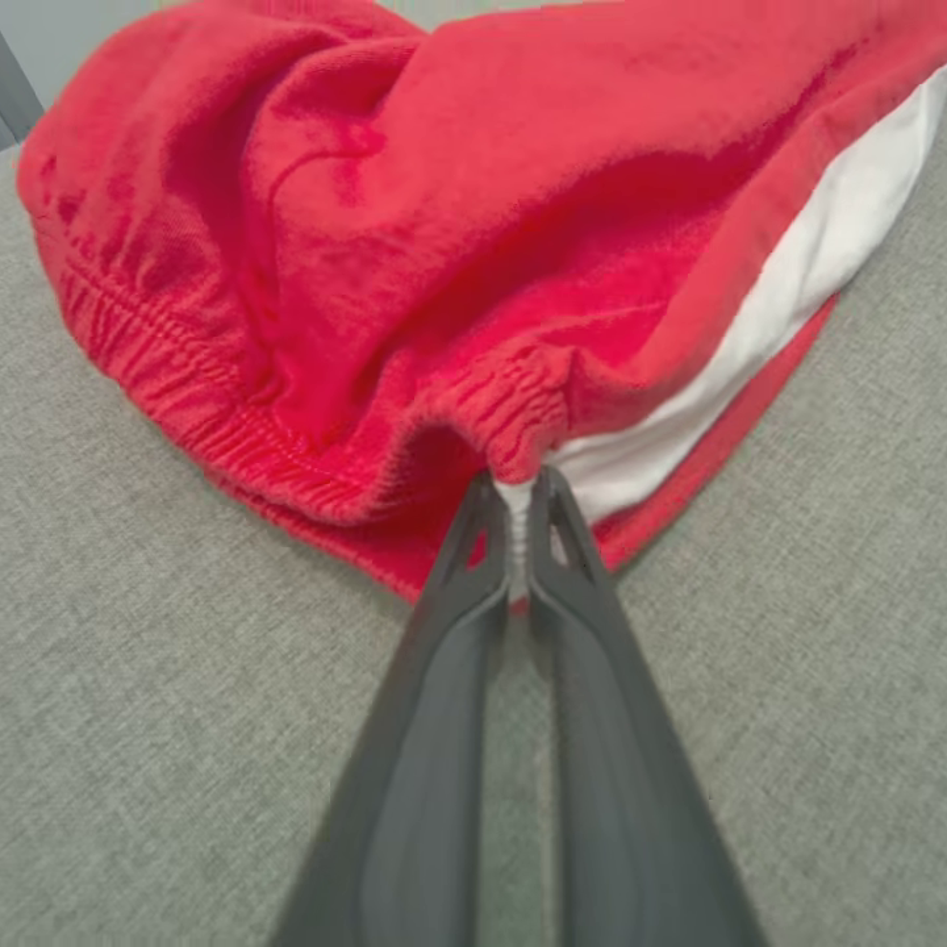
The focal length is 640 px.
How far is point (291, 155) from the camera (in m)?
0.14
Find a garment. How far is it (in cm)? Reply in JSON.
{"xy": [466, 247], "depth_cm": 13.5}
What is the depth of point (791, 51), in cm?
19.4
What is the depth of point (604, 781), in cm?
6.0
